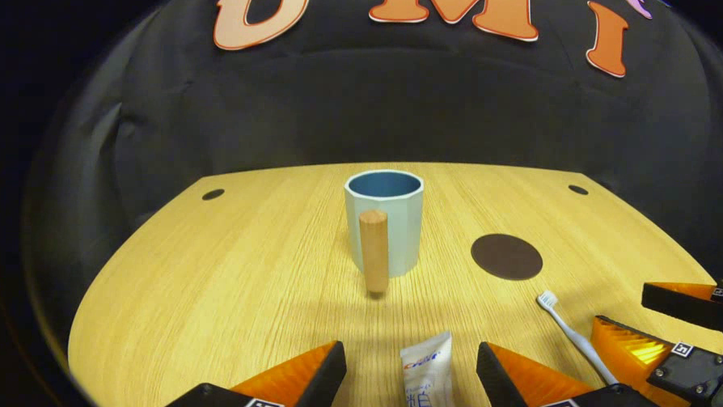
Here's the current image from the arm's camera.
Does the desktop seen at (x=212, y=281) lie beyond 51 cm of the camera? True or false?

false

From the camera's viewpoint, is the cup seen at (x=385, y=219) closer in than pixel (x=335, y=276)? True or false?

true

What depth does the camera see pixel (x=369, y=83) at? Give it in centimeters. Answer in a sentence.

The camera is separated from pixel (x=369, y=83) by 47.6 cm.

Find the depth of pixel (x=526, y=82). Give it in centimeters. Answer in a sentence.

The camera sees pixel (x=526, y=82) at a depth of 40.4 cm.

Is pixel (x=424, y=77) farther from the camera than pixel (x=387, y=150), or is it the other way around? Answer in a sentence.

Between pixel (x=387, y=150) and pixel (x=424, y=77), the one that lies farther from the camera is pixel (x=387, y=150).

